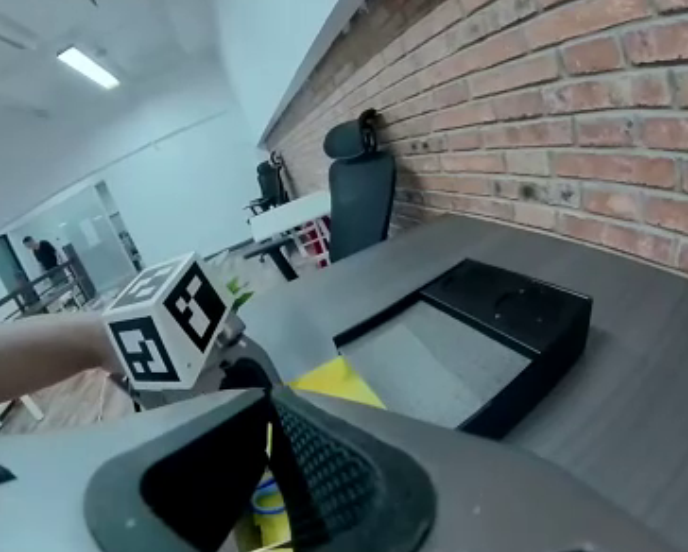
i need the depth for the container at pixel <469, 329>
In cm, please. I'd say 34.2 centimetres.
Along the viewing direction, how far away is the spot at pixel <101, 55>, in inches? About 69.1 inches.
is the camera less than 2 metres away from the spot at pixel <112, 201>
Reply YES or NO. NO
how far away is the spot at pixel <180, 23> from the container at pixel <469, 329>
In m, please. My estimate is 3.781 metres.
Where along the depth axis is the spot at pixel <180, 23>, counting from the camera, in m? It's about 2.082 metres away.
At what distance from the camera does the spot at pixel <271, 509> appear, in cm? Its depth is about 24.8 centimetres.
